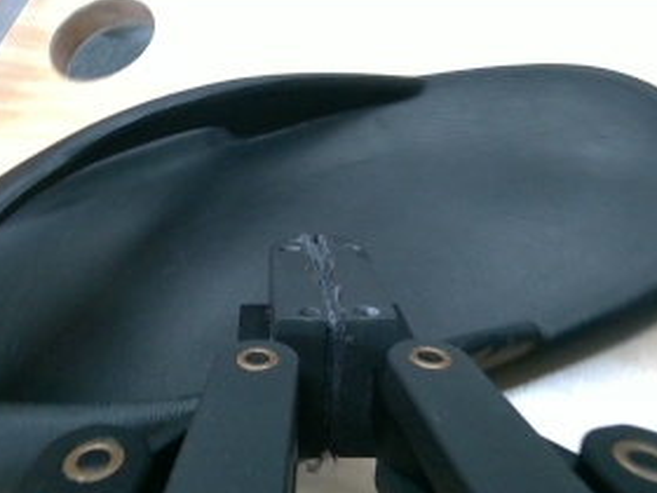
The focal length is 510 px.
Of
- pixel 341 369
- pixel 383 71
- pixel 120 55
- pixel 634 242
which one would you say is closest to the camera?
pixel 341 369

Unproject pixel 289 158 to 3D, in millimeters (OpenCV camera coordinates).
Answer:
(-14, -30, 174)

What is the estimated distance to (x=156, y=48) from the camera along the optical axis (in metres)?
0.210

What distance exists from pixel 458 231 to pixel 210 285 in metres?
0.077

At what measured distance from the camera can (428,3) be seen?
208mm

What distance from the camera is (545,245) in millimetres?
150

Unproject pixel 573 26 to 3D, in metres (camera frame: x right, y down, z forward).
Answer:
(0.088, -0.080, 0.197)

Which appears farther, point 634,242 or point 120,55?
point 120,55

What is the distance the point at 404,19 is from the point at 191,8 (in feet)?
0.302

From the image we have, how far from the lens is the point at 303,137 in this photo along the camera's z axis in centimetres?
17.7

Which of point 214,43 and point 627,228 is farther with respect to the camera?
point 214,43

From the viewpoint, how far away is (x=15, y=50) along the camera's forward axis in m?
0.217

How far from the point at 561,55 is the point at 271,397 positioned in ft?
0.585

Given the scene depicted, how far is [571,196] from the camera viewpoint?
0.159m

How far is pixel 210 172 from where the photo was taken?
6.82 inches

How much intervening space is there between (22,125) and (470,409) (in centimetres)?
20.9

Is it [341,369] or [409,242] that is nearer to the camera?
[341,369]

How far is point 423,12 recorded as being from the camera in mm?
206

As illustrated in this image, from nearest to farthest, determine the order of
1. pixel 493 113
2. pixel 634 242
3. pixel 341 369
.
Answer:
1. pixel 341 369
2. pixel 634 242
3. pixel 493 113

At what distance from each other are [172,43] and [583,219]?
169 mm

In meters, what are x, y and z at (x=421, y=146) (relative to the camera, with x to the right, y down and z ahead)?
(0.030, -0.033, 0.174)

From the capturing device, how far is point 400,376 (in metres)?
0.071

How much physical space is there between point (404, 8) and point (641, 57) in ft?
0.279
